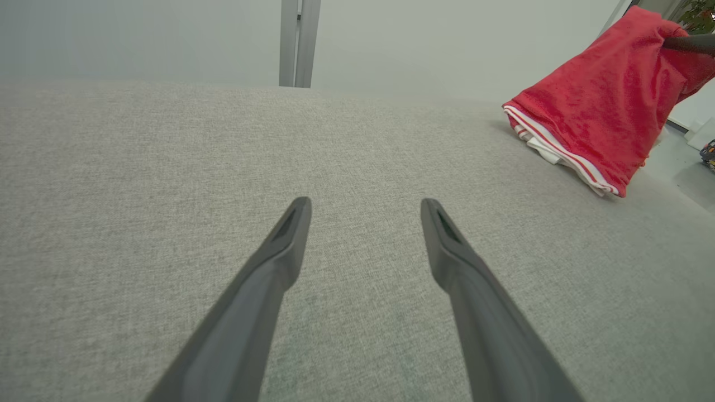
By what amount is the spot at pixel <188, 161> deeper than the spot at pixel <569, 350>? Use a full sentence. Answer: From the viewpoint, the spot at pixel <188, 161> is farther than the spot at pixel <569, 350> by approximately 1.5 in.
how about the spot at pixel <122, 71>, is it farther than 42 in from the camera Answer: no
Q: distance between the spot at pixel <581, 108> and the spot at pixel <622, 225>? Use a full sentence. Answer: The segment joining the spot at pixel <581, 108> and the spot at pixel <622, 225> has a length of 6.2 in.
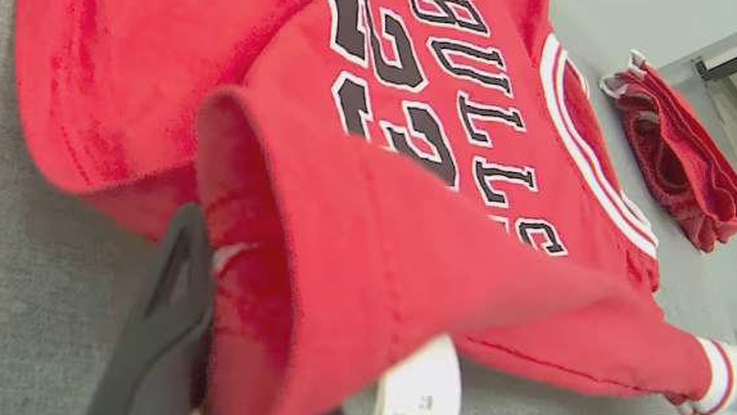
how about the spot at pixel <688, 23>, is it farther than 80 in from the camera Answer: no
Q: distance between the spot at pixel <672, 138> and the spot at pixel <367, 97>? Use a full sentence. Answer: The segment joining the spot at pixel <672, 138> and the spot at pixel <367, 97> has a length of 15.0 in.
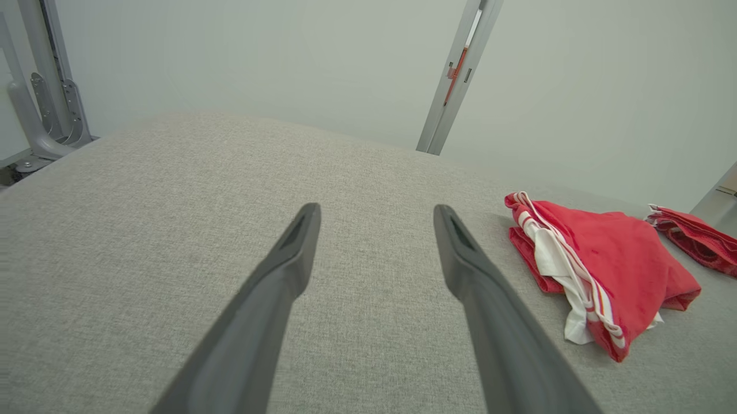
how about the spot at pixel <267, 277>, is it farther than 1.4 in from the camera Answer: yes
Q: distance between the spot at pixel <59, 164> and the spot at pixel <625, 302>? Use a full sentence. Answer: The segment joining the spot at pixel <59, 164> and the spot at pixel <625, 302> has a length of 23.0 in.
